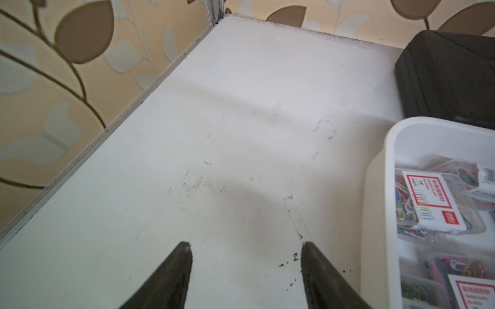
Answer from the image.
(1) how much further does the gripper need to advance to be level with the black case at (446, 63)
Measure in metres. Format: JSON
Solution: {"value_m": 0.197}
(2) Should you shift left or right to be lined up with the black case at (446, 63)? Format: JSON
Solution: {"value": "right"}
